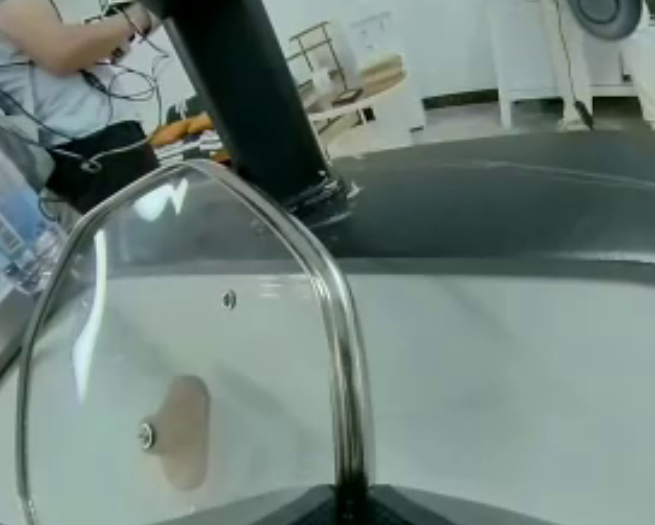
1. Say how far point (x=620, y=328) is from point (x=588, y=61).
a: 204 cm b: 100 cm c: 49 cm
a
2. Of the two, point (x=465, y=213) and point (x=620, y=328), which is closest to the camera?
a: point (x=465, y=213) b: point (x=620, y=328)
b
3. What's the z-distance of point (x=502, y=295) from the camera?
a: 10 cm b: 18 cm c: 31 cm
a
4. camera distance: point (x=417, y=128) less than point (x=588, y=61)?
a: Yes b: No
b
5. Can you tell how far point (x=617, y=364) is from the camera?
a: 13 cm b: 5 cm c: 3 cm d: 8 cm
d
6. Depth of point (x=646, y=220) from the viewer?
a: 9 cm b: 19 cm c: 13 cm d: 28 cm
a
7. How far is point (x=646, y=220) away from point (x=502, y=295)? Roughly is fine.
6 cm
